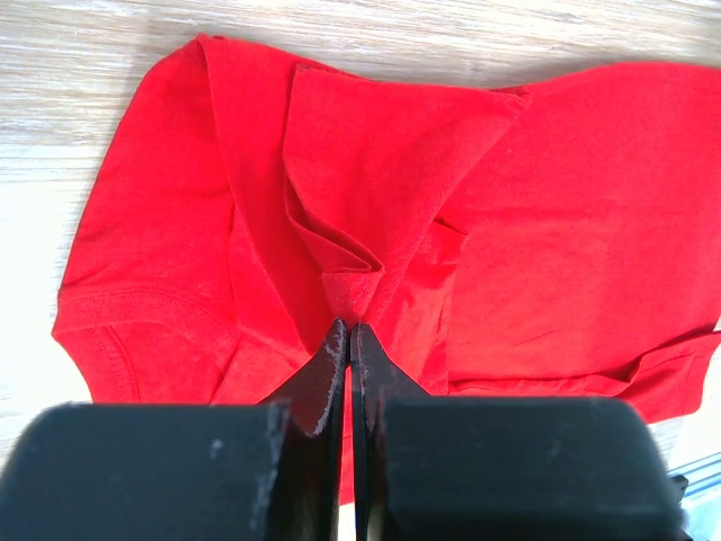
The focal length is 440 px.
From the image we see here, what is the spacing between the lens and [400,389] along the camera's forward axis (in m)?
0.086

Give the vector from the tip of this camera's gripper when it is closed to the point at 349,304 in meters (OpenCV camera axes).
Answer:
(-0.001, -0.007, 0.005)

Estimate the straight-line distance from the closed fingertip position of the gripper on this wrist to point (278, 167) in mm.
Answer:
127

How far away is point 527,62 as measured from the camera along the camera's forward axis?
0.288 meters

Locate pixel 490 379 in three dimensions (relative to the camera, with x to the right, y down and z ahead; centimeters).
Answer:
(11.3, 9.3, 38.6)

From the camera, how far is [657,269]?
1.374 feet

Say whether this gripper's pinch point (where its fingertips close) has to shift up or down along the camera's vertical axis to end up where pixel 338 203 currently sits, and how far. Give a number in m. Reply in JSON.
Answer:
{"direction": "up", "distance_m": 0.058}

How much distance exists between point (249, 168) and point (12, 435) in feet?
0.686

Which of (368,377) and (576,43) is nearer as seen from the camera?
(368,377)

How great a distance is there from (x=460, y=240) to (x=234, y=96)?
0.567 ft

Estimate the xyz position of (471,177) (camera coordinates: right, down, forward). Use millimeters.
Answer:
(75, -65, 303)

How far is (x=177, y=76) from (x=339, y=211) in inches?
4.19

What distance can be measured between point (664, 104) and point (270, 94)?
1.018ft

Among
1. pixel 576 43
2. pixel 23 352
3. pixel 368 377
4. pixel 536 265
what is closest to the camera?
pixel 368 377

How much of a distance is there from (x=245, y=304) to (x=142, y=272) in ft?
0.197

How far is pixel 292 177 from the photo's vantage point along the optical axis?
0.239 m

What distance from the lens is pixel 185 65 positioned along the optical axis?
0.712ft

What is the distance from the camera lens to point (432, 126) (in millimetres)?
259

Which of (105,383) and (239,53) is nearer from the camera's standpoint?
(239,53)

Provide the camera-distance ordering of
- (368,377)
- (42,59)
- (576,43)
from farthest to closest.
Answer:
(576,43) → (42,59) → (368,377)

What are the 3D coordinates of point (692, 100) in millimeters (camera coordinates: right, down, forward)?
(268, -139, 354)

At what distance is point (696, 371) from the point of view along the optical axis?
49.6cm

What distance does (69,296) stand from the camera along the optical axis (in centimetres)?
23.5

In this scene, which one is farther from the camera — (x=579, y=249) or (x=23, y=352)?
(x=579, y=249)

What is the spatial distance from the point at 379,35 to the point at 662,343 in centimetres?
42.7

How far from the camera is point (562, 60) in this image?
297 mm

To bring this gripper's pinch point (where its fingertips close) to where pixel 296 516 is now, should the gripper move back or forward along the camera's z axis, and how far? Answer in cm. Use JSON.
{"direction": "back", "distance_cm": 10.4}
